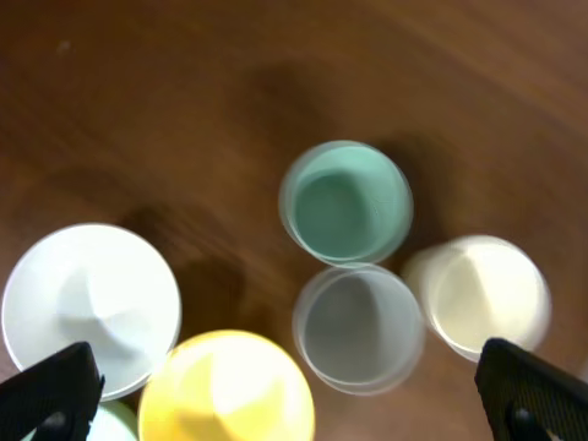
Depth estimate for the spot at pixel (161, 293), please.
12.2 inches
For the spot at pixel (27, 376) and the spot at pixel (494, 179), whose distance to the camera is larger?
the spot at pixel (494, 179)
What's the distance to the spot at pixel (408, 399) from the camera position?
13.0 inches
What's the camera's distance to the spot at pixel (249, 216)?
13.1 inches
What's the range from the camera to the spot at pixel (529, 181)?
13.9 inches
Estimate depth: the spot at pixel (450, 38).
14.1 inches
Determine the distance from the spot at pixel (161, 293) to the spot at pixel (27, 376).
9.6 inches
